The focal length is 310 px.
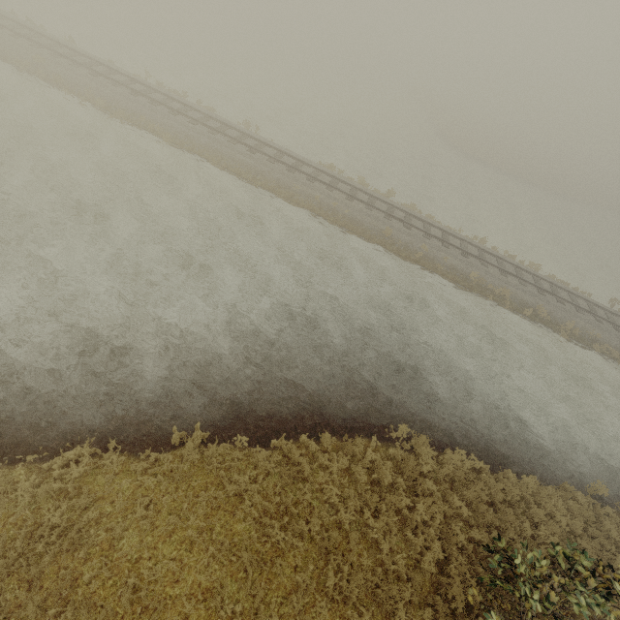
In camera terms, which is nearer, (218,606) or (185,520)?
(218,606)

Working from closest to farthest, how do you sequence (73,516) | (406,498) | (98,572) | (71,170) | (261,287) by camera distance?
1. (98,572)
2. (73,516)
3. (406,498)
4. (261,287)
5. (71,170)

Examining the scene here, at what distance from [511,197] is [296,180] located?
30379 mm

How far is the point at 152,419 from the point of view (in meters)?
8.80

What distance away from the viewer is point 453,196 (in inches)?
1195

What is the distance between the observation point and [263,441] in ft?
30.7

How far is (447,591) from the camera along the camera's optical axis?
802cm

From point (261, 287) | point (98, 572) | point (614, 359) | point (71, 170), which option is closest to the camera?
point (98, 572)

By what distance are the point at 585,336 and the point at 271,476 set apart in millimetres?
21585

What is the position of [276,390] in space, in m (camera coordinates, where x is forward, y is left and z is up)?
(10.65, 1.15, -2.78)

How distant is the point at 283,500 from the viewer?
836 centimetres

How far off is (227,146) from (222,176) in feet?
8.20

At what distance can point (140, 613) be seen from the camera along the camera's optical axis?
6352mm

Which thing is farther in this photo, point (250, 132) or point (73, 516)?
point (250, 132)

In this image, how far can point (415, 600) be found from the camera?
311 inches

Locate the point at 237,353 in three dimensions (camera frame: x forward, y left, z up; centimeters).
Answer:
(1117, 260, -155)

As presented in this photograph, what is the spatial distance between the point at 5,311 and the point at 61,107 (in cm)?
1594

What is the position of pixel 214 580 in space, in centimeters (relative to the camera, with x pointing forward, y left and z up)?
(702, 216, -613)

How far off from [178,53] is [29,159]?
27021 millimetres

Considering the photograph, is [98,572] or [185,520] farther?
[185,520]

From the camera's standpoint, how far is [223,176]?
19.0 meters

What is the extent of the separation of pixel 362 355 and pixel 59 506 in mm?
10217
